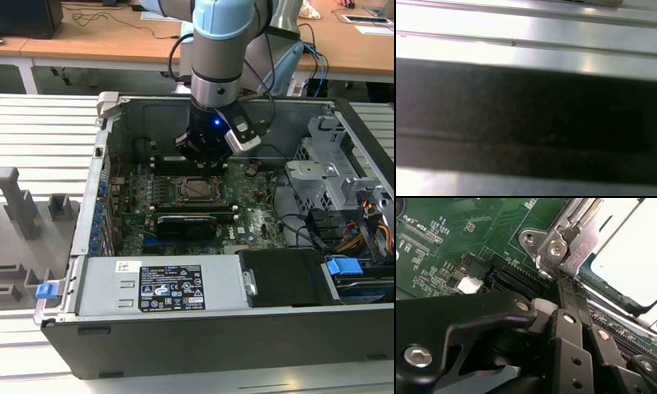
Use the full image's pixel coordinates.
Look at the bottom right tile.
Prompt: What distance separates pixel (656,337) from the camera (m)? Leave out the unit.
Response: 0.165

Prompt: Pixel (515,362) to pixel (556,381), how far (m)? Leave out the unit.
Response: 0.034

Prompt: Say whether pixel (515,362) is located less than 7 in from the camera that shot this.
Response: Yep.

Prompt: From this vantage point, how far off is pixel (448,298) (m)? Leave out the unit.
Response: 0.096

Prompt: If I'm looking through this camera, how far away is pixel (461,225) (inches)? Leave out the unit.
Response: 5.8

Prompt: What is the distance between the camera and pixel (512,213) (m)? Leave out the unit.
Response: 0.143

